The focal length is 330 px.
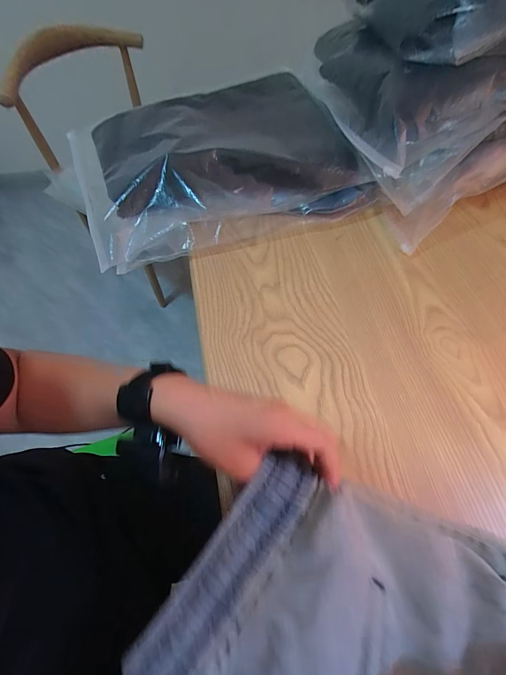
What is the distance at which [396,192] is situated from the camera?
43.3 centimetres

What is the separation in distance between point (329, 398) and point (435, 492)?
12.4 centimetres

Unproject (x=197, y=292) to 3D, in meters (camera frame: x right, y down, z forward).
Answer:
(-0.069, -0.056, 0.407)

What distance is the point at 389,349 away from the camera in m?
0.367

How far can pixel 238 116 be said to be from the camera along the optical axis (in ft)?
1.526

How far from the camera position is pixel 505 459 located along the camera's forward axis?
0.314 metres

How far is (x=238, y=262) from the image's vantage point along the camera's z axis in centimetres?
42.9

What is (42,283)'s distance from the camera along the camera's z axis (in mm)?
1403

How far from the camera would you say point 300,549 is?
0.223 metres

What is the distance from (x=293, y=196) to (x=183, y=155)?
147 millimetres

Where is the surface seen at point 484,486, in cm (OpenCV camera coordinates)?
(21.5, 13.8, 30.2)

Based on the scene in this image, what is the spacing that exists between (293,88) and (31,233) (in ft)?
4.905

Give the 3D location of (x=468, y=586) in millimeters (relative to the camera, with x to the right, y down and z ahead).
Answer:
(162, 187, 245)

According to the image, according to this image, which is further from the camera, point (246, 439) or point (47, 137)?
point (47, 137)

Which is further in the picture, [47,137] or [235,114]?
[47,137]

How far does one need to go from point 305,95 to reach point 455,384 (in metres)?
0.453

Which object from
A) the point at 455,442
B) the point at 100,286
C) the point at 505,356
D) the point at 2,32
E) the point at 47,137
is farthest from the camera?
the point at 100,286

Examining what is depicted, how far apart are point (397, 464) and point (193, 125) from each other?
18.97 inches

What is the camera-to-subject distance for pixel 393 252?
0.430 meters

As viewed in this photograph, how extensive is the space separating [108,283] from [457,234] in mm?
1250

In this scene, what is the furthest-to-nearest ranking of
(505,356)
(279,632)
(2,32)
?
(2,32) > (505,356) > (279,632)

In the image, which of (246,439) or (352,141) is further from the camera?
(352,141)

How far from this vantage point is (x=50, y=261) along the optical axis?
4.640ft
